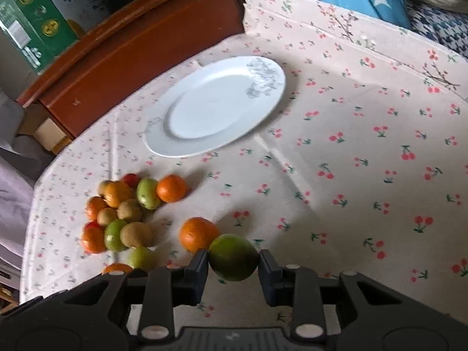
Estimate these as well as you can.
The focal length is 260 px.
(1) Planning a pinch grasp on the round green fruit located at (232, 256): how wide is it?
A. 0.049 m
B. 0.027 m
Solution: B.
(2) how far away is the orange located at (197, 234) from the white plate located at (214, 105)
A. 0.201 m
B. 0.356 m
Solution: A.
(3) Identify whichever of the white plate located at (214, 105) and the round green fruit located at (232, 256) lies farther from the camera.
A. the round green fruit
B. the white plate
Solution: B.
